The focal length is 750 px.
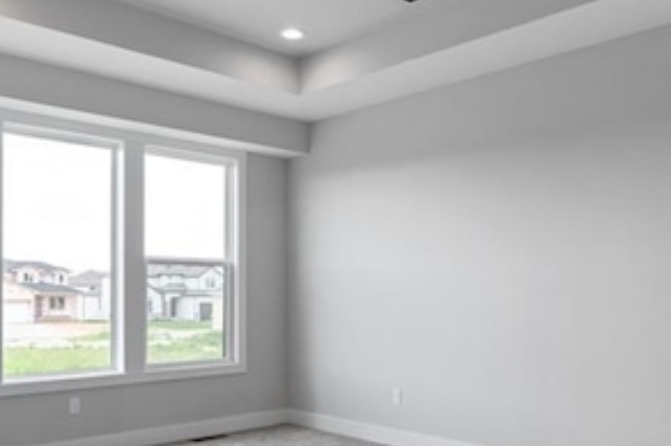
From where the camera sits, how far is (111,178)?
5.68 metres

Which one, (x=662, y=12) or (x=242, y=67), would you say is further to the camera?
(x=242, y=67)

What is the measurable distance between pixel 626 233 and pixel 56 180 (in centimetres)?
383

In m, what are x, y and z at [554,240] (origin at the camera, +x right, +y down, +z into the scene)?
(1.39, 0.11, 4.69)

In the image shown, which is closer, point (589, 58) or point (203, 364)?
point (589, 58)

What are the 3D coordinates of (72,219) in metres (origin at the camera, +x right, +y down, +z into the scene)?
(-1.88, -0.01, 5.43)

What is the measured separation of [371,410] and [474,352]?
1.13 m

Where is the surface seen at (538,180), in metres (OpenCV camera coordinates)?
(1.32, -0.27, 4.82)

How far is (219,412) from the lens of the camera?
6.03 m

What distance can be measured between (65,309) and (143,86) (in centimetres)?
168

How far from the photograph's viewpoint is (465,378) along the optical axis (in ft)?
16.8

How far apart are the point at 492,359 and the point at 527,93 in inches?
69.9

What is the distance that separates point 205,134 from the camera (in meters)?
5.79

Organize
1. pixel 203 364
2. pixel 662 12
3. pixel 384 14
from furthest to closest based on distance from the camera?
pixel 203 364, pixel 384 14, pixel 662 12

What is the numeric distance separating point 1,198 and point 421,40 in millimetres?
2914

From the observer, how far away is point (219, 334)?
20.6ft

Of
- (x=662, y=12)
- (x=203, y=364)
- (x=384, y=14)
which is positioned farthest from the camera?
(x=203, y=364)

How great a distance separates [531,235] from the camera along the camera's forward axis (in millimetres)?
4822

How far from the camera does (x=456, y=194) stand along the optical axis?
531 cm

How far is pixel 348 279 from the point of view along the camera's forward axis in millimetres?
6092

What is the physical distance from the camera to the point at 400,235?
5695 millimetres

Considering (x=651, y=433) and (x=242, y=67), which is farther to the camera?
(x=242, y=67)

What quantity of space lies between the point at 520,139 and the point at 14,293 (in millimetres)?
3533
